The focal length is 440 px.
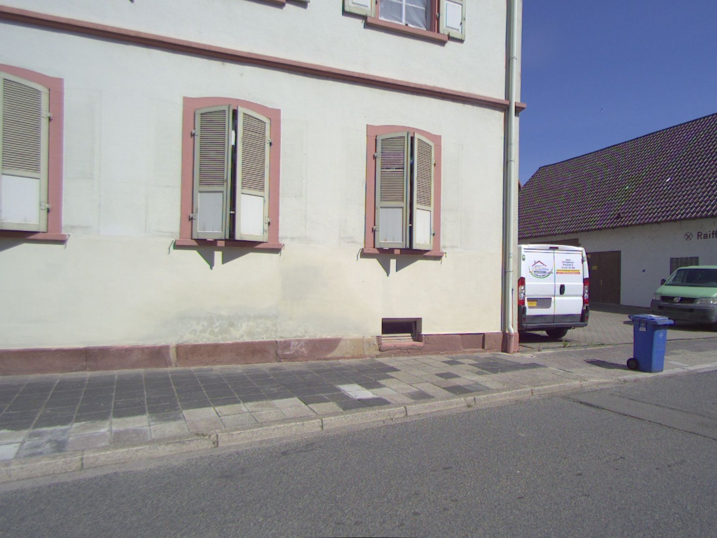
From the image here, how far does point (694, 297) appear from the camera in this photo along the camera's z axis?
504 inches

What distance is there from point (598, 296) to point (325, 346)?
2015 centimetres

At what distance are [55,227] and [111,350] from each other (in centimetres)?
172

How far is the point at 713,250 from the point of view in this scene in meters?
17.6

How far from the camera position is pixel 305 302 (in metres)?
7.04

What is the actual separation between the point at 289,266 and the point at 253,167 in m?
1.53

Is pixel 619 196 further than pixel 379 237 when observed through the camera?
Yes

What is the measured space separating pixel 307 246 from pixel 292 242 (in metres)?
0.24

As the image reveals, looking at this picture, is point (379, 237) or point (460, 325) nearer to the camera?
point (379, 237)

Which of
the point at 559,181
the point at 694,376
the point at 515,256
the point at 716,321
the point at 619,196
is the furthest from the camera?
the point at 559,181

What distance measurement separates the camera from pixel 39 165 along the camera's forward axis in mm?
5871

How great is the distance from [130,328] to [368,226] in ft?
12.6

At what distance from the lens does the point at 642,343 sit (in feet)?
24.3

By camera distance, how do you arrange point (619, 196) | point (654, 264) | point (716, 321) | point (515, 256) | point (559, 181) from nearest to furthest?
point (515, 256), point (716, 321), point (654, 264), point (619, 196), point (559, 181)

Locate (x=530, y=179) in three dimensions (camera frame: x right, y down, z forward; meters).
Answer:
(12.94, -6.45, 32.94)

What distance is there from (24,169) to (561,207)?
85.7ft

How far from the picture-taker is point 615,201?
22502 mm

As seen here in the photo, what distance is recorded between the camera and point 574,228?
23.9 m

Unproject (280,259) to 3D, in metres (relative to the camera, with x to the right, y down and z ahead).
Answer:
(-1.21, -0.14, 6.92)

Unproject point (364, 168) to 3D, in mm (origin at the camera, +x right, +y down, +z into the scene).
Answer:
(103, -1611, 7393)

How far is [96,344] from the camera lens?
613cm

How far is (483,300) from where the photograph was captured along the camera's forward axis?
26.8 ft

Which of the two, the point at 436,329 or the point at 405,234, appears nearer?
the point at 405,234
